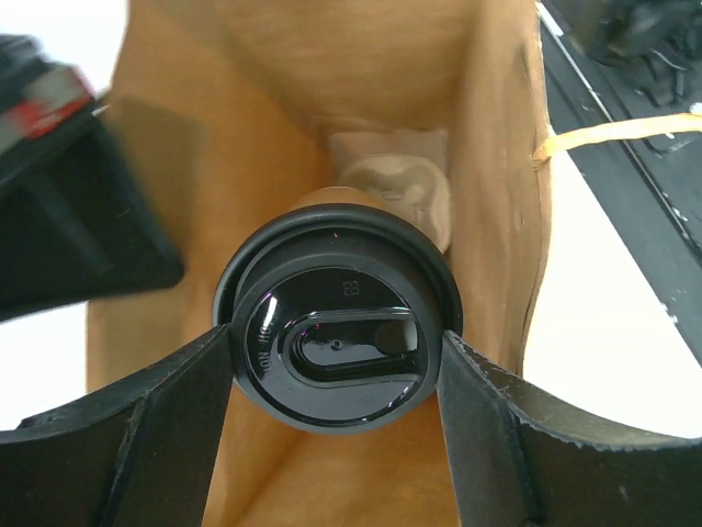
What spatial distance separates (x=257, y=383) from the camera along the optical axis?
0.466 feet

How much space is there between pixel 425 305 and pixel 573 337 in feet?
0.993

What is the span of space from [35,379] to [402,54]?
2.178ft

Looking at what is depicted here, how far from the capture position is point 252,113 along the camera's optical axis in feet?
0.768

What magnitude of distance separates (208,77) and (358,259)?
12.3 centimetres

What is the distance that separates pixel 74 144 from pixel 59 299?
0.047 meters

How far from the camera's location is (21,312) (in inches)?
4.63

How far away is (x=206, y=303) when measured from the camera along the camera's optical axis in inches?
7.77

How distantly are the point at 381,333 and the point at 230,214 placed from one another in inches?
4.51

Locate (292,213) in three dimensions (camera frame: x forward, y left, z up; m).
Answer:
(0.140, 0.021, 0.017)

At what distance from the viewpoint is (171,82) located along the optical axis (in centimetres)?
16.9

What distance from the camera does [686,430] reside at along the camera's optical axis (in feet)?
1.114

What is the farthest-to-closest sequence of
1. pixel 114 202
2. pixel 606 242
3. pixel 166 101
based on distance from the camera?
pixel 606 242 → pixel 166 101 → pixel 114 202

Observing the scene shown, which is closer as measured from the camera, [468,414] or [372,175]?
[468,414]

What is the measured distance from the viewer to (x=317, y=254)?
0.429 ft

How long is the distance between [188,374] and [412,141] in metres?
0.312

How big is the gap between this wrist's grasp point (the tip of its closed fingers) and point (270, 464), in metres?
0.139

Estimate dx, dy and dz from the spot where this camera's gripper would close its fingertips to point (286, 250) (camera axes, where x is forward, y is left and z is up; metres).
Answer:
(-0.012, 0.015, 0.030)

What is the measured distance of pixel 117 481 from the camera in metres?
0.073

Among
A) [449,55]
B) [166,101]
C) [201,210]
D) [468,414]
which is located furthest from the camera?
[449,55]

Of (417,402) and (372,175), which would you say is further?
(372,175)

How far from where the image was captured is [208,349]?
119 millimetres

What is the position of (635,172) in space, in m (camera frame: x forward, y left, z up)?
(0.344, -0.226, 0.076)

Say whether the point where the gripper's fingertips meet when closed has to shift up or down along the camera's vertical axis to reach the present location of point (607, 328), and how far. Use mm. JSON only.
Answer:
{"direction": "down", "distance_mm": 28}

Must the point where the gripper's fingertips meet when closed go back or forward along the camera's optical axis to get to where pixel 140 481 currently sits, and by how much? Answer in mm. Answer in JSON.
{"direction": "back", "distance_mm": 67}

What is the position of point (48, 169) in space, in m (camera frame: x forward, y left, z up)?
(0.115, 0.084, 0.026)

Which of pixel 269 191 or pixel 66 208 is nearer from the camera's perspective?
pixel 66 208
